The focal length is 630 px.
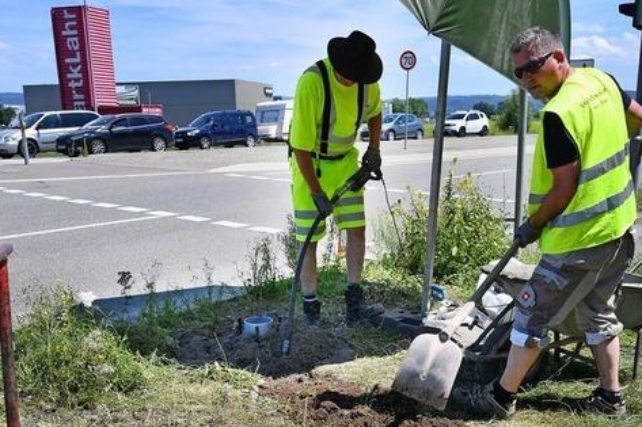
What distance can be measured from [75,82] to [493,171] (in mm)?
20526

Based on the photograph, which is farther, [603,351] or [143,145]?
[143,145]

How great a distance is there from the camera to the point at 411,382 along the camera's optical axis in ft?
9.82

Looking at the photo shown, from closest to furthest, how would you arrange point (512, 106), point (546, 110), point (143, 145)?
1. point (546, 110)
2. point (143, 145)
3. point (512, 106)

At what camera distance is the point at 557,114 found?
2730 millimetres

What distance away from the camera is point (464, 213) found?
5.66 m

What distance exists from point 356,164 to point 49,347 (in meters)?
2.23

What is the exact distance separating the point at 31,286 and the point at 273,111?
26211 mm

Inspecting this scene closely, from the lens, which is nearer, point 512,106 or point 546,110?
point 546,110

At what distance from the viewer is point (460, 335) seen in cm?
362

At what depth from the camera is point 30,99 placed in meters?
52.8

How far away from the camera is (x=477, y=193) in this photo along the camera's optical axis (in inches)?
232

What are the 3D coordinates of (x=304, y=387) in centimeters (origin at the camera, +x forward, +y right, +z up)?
(356, -9, -97)

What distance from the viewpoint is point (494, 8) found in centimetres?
369

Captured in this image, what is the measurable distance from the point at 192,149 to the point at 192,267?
64.7 ft

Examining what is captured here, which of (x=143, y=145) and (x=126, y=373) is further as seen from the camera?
(x=143, y=145)

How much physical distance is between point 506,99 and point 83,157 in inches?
1171

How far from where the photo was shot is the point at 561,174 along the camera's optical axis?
110 inches

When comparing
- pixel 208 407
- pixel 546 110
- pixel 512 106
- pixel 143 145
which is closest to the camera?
pixel 546 110

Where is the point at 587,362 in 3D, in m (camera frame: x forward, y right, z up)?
(3.80, 1.62, -0.91)

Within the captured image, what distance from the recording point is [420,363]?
9.82 ft

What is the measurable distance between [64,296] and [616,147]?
3.29 meters

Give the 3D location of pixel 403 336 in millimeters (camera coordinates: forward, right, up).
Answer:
(4270, 561, -835)
